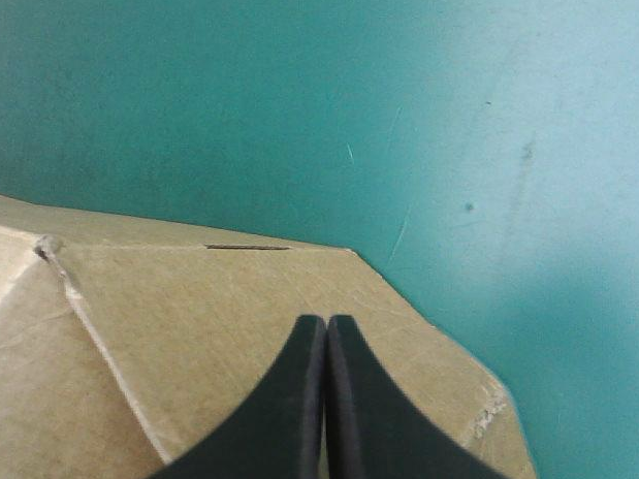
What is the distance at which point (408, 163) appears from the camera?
0.278 meters

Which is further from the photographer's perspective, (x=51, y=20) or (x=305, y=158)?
(x=51, y=20)

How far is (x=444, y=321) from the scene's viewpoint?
0.873 feet

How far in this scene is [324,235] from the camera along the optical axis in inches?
11.82

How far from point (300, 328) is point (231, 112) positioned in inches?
10.04

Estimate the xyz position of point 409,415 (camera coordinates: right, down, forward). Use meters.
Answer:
(0.014, 0.027, 0.079)

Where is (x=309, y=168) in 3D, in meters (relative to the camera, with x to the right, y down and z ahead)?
(-0.006, -0.043, 0.307)

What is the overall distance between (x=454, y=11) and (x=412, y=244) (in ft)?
0.412

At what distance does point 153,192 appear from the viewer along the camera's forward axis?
0.364 meters

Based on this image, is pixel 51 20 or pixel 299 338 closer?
pixel 299 338

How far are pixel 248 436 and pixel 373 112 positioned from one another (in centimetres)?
24.1

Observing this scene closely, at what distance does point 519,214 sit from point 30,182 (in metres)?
0.385

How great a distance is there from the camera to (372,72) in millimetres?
289

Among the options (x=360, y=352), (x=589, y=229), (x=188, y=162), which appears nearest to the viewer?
(x=360, y=352)

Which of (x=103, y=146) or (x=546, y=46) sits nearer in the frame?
(x=546, y=46)

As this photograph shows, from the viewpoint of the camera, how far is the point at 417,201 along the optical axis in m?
0.275

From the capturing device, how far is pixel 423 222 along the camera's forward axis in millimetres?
273

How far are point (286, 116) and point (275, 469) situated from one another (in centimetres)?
27.3

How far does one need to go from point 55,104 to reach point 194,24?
0.150 metres

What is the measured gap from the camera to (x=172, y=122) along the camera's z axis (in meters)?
0.359

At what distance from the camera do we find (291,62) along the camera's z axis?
31.5 centimetres

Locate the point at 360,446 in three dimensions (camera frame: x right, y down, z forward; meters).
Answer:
(0.006, 0.028, 0.070)

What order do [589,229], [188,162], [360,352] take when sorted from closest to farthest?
1. [360,352]
2. [589,229]
3. [188,162]
